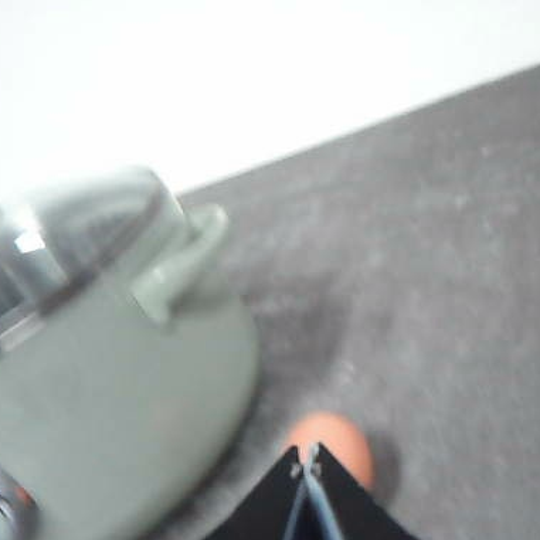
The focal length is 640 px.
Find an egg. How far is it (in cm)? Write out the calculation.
Position in the image: (329, 428)
Edges: (294, 425), (372, 460)
Apparent span = √((372 − 294)² + (460 − 425)²) = 85 px
Real span ≈ 4.1 cm
Depth = focal length × real span ÷ apparent span = 640 × 4.1 ÷ 85 = 30.9 cm
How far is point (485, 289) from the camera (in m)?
0.395
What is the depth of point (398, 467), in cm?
30.8
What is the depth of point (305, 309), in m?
0.473
